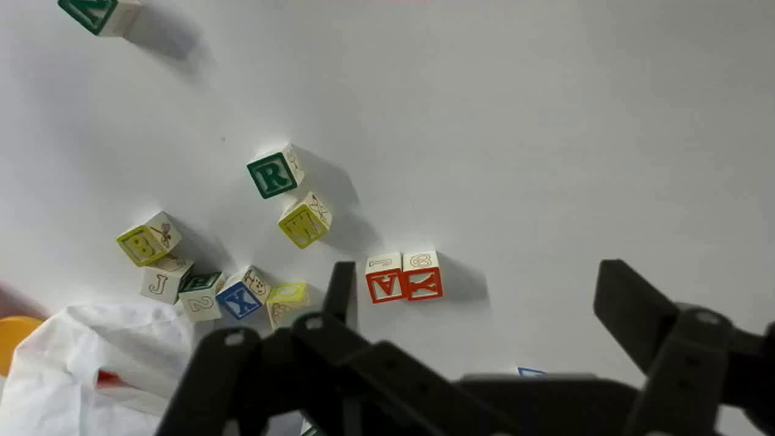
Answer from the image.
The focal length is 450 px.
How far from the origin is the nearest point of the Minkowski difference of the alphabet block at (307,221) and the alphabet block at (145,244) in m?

0.094

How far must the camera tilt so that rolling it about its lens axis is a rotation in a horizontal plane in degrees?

24

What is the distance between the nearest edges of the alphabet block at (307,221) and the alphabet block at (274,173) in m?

0.013

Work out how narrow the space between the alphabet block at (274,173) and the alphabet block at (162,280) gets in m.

0.101

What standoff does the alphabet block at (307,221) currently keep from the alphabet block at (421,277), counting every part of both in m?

0.071

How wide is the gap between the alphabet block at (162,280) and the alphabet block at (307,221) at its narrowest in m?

0.096

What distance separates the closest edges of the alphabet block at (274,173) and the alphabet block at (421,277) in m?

0.111

